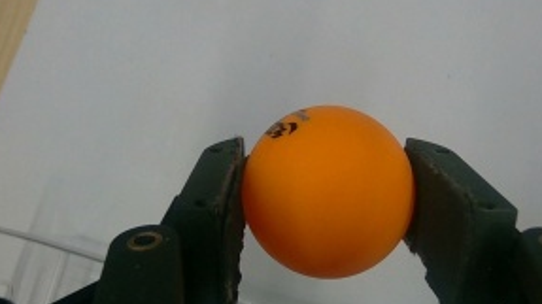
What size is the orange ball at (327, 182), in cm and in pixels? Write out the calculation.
Actual size ≈ 3.5 cm
Edge pixels: (327, 106), (327, 276)
Size in pixels = 276 − 106 = 170 px
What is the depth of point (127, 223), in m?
0.305
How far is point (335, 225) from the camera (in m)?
0.075
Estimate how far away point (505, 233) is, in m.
0.063
